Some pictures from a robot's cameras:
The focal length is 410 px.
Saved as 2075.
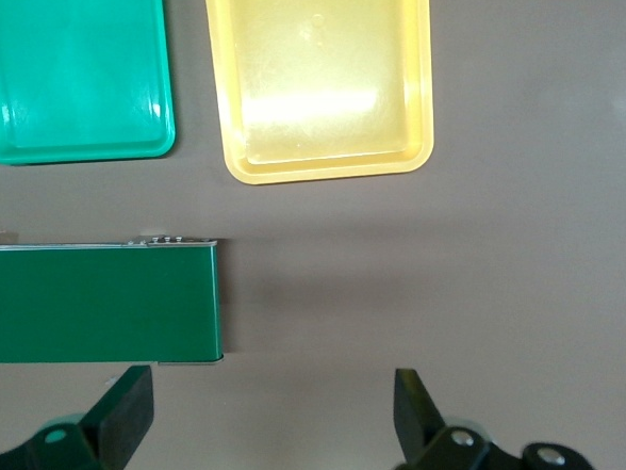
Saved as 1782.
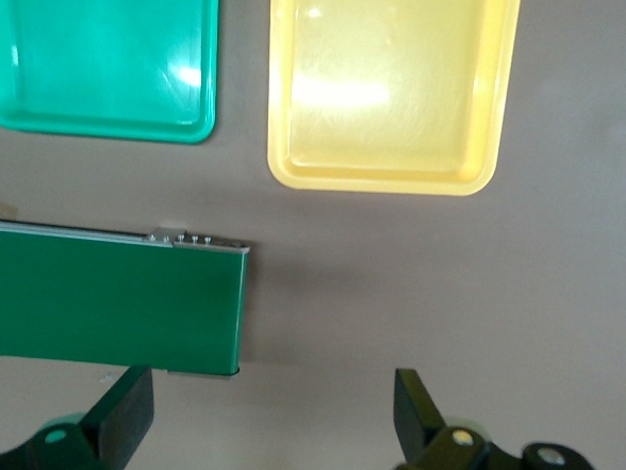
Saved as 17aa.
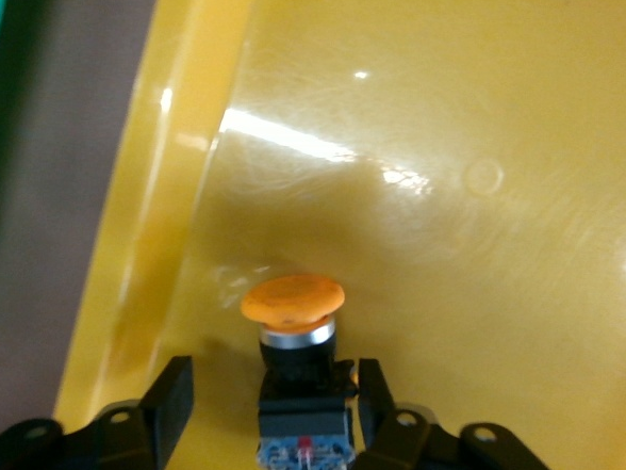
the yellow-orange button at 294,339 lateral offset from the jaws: Right 0.7 centimetres.
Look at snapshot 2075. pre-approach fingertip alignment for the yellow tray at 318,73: Right 3.2 centimetres; up 21.5 centimetres.
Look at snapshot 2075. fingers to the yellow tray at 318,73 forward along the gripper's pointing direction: 38.9 centimetres.
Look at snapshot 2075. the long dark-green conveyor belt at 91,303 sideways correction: Left 25.3 centimetres.
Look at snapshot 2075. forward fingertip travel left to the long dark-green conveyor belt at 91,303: 34.4 centimetres.
